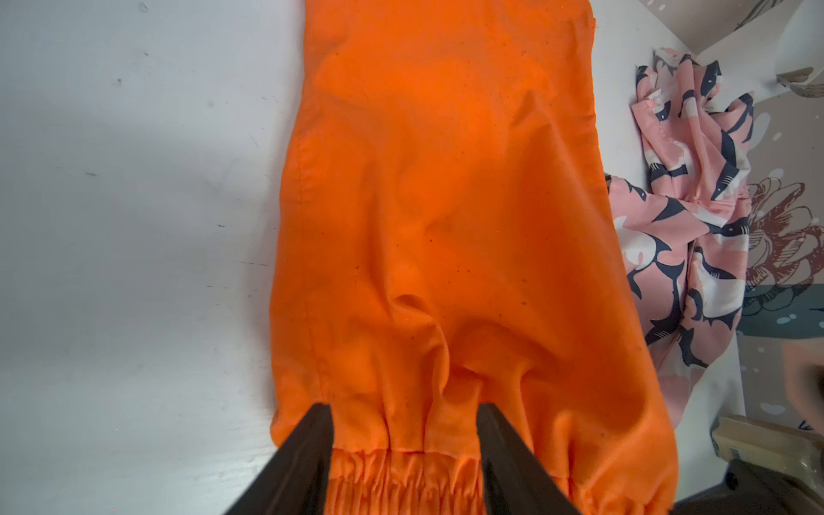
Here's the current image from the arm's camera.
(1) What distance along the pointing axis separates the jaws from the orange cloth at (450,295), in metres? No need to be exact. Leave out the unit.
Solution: 0.11
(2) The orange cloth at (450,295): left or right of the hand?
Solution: right
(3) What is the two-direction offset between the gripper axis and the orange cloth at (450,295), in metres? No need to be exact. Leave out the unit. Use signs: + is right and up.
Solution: [0.03, -0.03]
